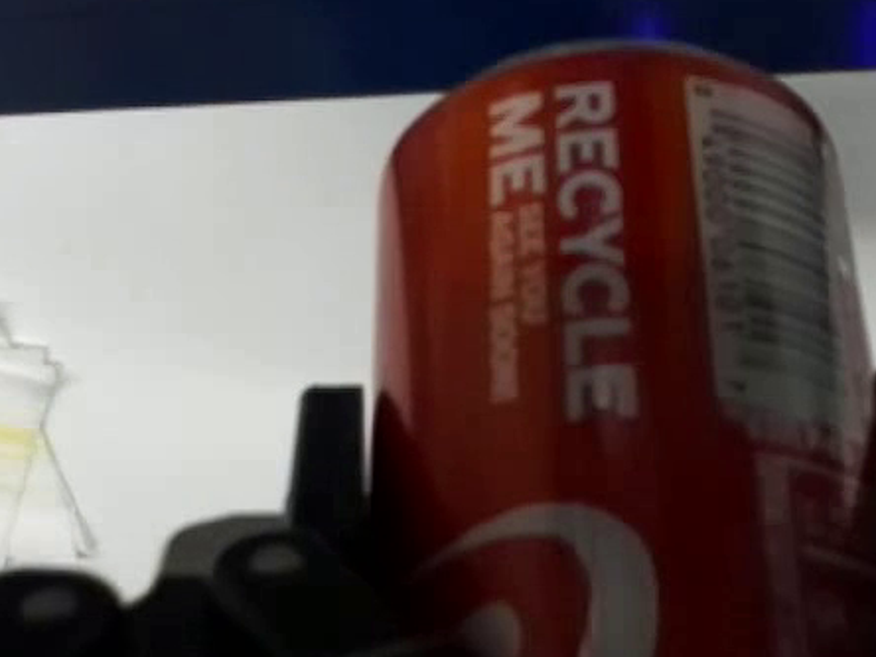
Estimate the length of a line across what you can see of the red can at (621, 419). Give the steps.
True span ≈ 5.1 cm
Edge pixels: (373, 450), (873, 388)
Span in the image = √((873 − 373)² + (450 − 388)²) = 504 px
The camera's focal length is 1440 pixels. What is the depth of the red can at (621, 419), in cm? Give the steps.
Depth = focal length × true span / span in the image = 1440 × 5.1 / 504 = 14.6 cm
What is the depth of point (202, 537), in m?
0.13
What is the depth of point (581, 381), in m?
0.14
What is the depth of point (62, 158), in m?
0.25
